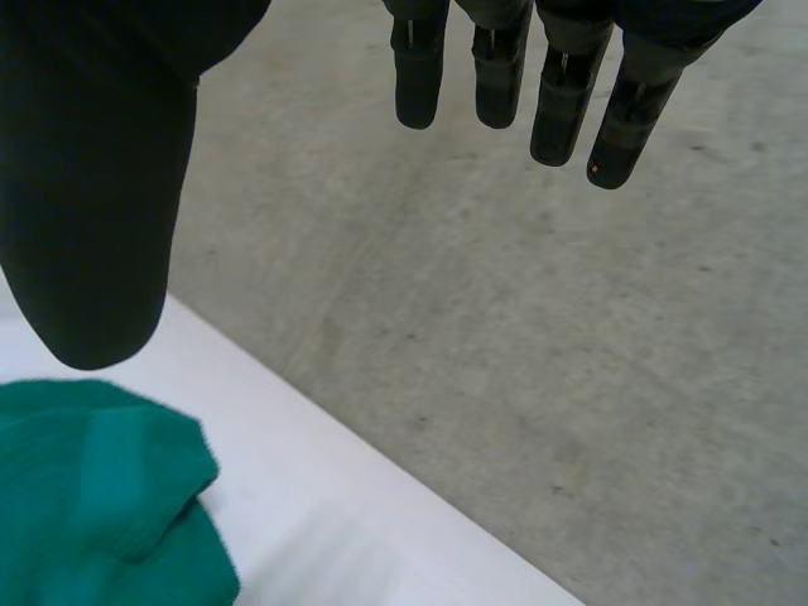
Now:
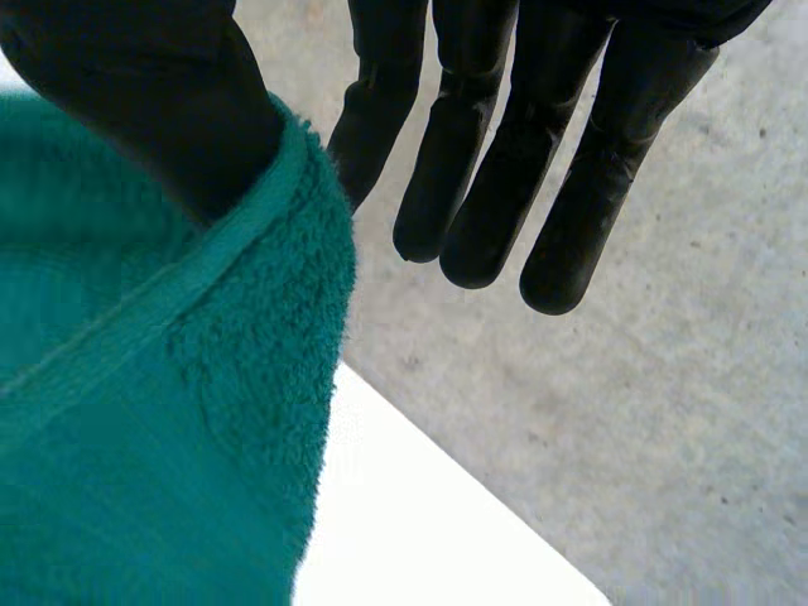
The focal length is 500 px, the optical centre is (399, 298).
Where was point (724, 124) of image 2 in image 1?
[717, 141]
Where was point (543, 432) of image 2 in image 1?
[567, 483]
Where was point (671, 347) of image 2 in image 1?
[692, 380]
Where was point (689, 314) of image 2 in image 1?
[708, 343]
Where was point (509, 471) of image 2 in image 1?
[535, 529]
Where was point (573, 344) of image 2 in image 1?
[588, 386]
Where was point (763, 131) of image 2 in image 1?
[758, 145]
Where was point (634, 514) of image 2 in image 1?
[677, 565]
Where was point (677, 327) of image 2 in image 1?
[696, 358]
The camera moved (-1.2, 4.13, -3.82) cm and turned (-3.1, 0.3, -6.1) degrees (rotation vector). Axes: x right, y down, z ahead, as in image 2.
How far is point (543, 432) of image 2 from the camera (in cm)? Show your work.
Same point in image 1: (567, 483)
Lens distortion: small
With the camera's turn undone = (567, 483) rotated by (3.1, -0.3, 6.1) degrees = (542, 469)
Disparity in y = 469 − 432 = 37 px
Pixels from centre = 469 − 298 = 171 px
Depth = (focal length × move down − pixels from centre × move ahead) / disparity = (500 × 4.13 − 171 × (-3.82)) / 37 = (2065 − (-653.22)) / 37 = 2718.22 / 37 = 73.5 cm
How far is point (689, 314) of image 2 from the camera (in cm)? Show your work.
Same point in image 1: (708, 343)
Lens distortion: small
With the camera's turn undone = (708, 343) rotated by (3.1, -0.3, 6.1) degrees = (698, 348)
Disparity in y = 348 − 314 = 34 px
Pixels from centre = 348 − 298 = 50 px
Depth = (focal length × move down − pixels from centre × move ahead) / disparity = (500 × 4.13 − 50 × (-3.82)) / 34 = (2065 − (-191)) / 34 = 2256 / 34 = 66.4 cm
